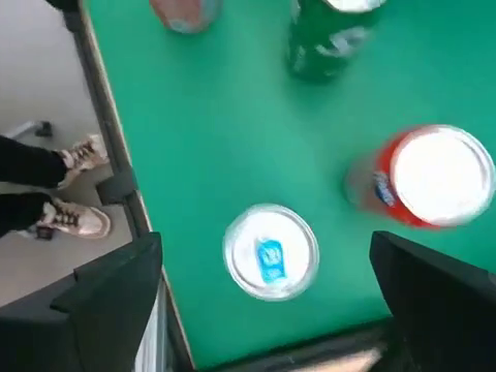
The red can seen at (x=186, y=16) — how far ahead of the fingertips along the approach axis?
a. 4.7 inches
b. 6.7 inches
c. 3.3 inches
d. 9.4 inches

d

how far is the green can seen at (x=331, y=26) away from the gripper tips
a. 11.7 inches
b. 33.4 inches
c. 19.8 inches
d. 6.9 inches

d

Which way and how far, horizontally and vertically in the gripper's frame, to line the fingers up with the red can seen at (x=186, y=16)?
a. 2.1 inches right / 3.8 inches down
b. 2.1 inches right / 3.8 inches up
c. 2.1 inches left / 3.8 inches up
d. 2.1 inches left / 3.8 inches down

c

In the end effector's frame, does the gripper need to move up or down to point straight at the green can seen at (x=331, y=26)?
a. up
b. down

a

